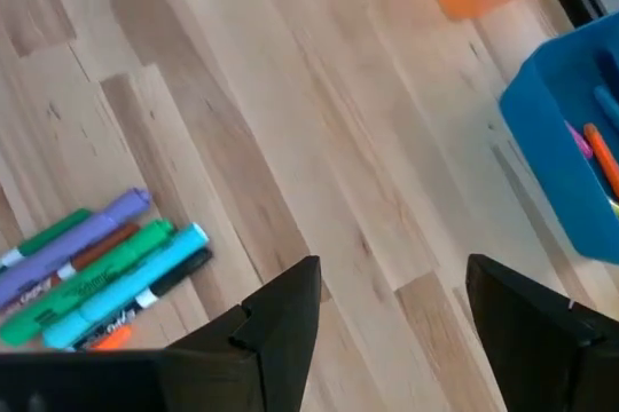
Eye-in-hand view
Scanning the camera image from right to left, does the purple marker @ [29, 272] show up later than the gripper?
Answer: yes
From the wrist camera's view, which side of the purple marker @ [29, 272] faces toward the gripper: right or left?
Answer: right
